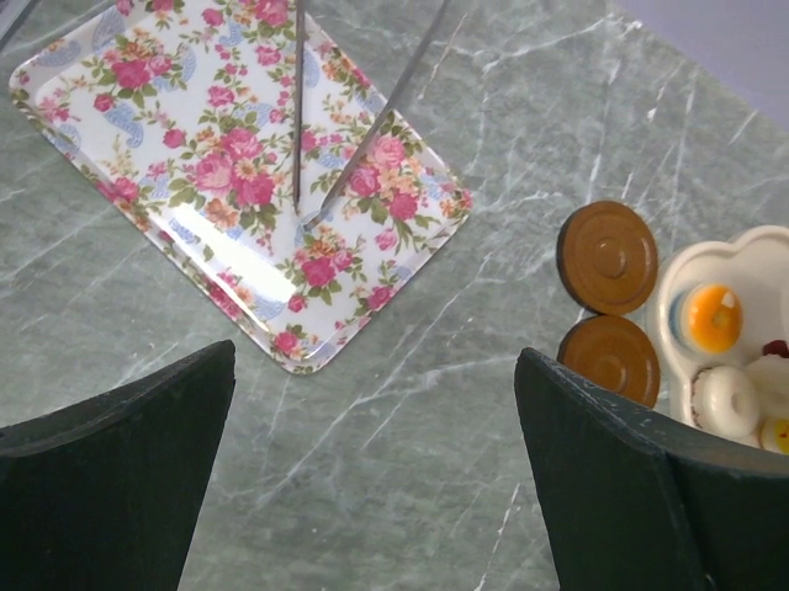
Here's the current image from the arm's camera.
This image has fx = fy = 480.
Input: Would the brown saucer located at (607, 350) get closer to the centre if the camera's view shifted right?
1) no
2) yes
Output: 2)
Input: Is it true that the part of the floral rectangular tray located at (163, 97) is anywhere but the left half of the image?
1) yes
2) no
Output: 2)
